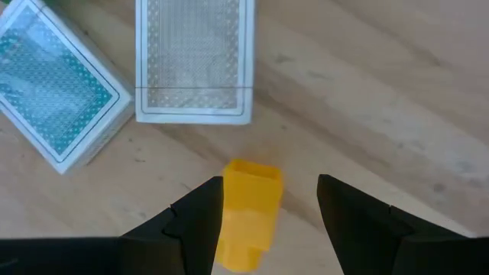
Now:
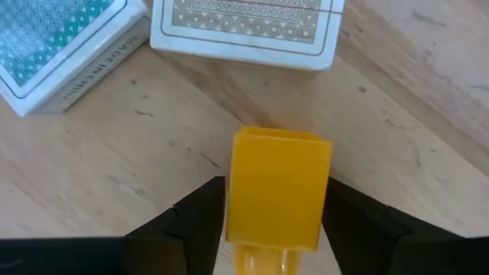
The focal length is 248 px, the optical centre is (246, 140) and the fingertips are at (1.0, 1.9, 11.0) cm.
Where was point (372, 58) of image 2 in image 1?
[286, 105]
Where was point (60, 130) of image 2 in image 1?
[85, 179]
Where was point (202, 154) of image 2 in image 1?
[184, 184]
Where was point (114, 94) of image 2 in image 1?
[118, 150]
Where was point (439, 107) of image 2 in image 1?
[339, 132]
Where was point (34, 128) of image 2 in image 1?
[69, 180]
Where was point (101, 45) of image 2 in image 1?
[106, 124]
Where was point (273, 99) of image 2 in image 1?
[224, 141]
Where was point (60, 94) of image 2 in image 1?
[84, 156]
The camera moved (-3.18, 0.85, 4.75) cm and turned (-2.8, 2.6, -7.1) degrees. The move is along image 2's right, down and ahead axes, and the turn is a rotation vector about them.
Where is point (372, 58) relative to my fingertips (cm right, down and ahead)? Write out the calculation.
In image 1: (286, 105)
Lens distortion: small
Corrected for the turn = (286, 105) rotated by (2.8, -2.6, 7.1) degrees = (280, 97)
Disparity in x = 280 - 372 = -92 px
Pixels from centre = 280 - 246 = 34 px
Depth = (focal length · move right - pixels from centre · move ahead) / disparity = (248 · (-3.18) - 34 · 4.75) / (-92) = (-788.64 - 161.5) / (-92) = -950.14 / (-92) = 10.3 cm
Right of the camera = (x - centre x) · depth / focal length = (372 - 246) · 10.3 / 248 = 5.2 cm
Down from the camera = (y - centre y) · depth / focal length = (58 - 140) · 10.3 / 248 = -3.4 cm
Offset = (right, down, depth) - fingertips = (5.2, -3.4, 10.3) - (1.0, 1.9, 11.0) = (4.2, -5.3, -0.7) cm
If I closed now, would that point be between the fingertips? no
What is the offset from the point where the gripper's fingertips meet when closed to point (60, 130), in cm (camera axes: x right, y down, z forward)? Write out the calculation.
In image 1: (85, 179)
Lens distortion: small, but the shift is too small to rely on once the turn is undone
Depth by eye ≈ 11.4 cm
Right of the camera = (x - centre x) · depth / focal length = (60 - 246) · 11.4 / 248 = -8.6 cm
Down from the camera = (y - centre y) · depth / focal length = (130 - 140) · 11.4 / 248 = -0.5 cm
Offset = (right, down, depth) - fingertips = (-8.6, -0.5, 11.4) - (1.0, 1.9, 11.0) = (-9.6, -2.4, 0.4) cm
If I closed now, would that point be between the fingertips? no
